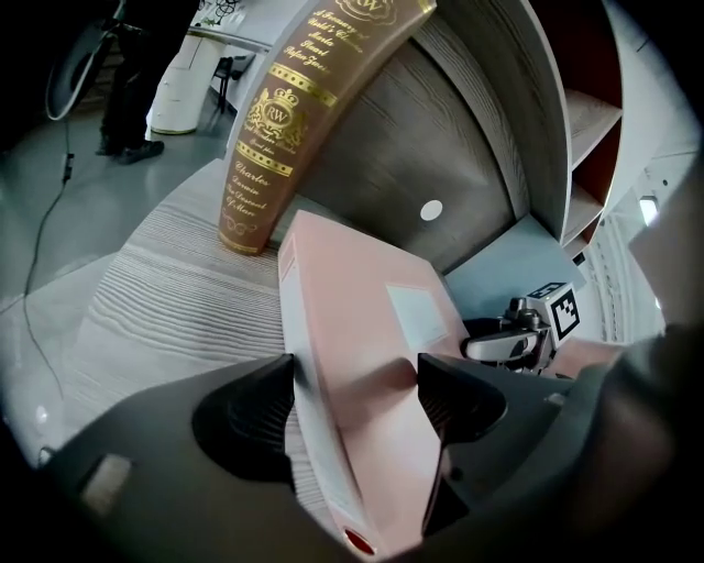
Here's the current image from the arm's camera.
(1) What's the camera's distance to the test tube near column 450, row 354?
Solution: I don't see the test tube anywhere in the frame.
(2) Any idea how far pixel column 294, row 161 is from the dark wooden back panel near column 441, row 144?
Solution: Around 25.9 cm.
